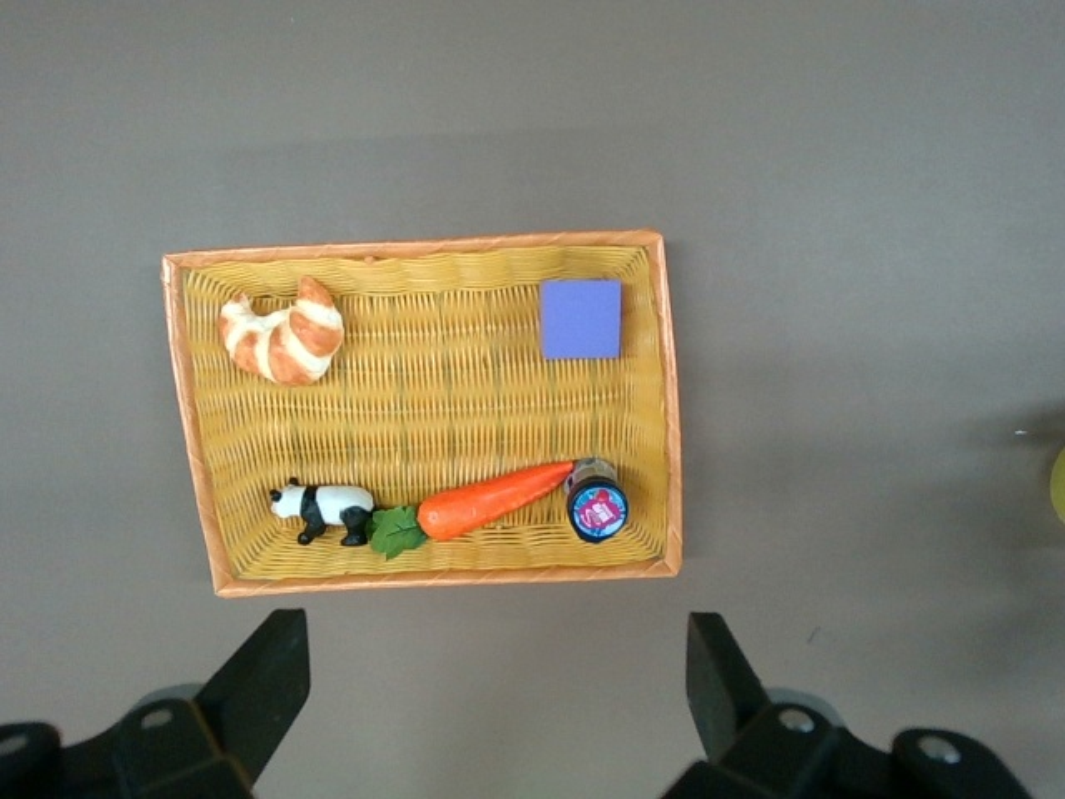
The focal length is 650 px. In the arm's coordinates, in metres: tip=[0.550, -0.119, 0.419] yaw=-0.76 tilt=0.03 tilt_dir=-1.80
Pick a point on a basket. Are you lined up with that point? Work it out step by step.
Basket: pixel (438, 395)
Where the gripper would land: (521, 425)
Offset right in the picture ≈ -0.073 m
Offset up in the picture ≈ 0.029 m
Picture right, in the arm's axes = (cos(yaw), sin(yaw)) = (cos(-0.76), sin(-0.76)) = (0.725, -0.689)
Picture up, in the arm's axes = (-sin(yaw), cos(yaw)) = (0.689, 0.725)
Move = offset right · picture right + offset up · picture up = -0.073 · (0.725, -0.689) + 0.029 · (0.689, 0.725) = (-0.033, 0.071) m
Goal = tip + move = (0.550, -0.119) + (-0.033, 0.071) = (0.517, -0.048) m
Length of the move = √((-0.033)² + 0.071²) = 0.078 m
Lined up (within 0.02 m)? 0.078 ≥ 0.02, so no
